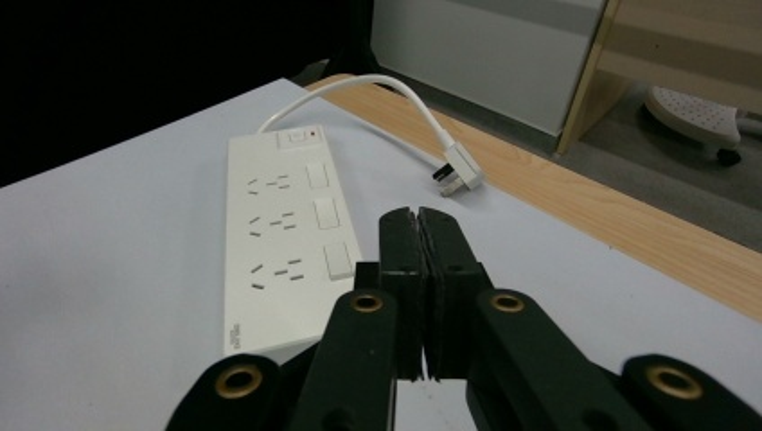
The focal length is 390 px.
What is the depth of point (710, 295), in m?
0.271
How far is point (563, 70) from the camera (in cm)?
122.8
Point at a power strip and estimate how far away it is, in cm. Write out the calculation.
Position in the image: (281, 236)
Endpoints: (227, 238), (356, 241)
Size in the image = sqrt((356 - 227)**2 + (241 - 238)**2) = 129 px
Real size ~ 8.6 cm
Distance = focal length * real size / size in the image = 390 * 8.6 / 129 = 26.0 cm
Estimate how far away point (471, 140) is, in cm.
41.8
